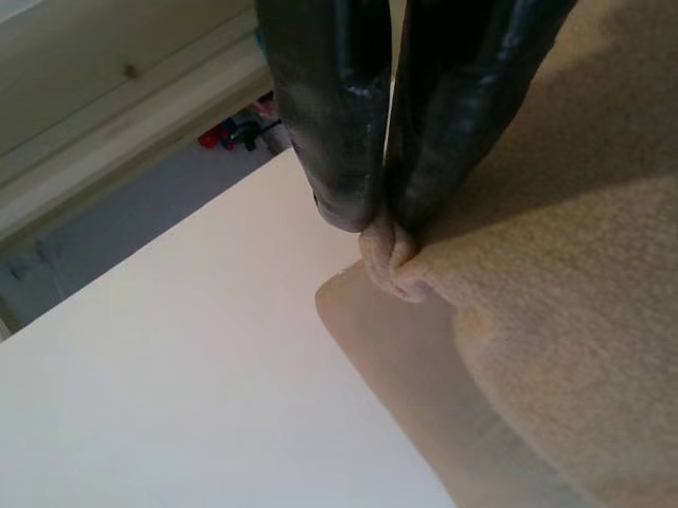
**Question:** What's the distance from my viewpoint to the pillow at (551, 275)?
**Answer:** 7.3 centimeters

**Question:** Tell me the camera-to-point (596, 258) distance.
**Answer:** 7.2 centimeters

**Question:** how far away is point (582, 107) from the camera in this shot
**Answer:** 8.2 centimeters

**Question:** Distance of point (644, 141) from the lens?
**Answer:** 7.8 centimeters

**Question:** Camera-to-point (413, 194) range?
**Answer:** 7.4 centimeters

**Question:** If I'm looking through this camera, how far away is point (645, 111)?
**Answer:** 8.0 centimeters

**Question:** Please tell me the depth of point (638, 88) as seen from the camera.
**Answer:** 7.9 centimeters

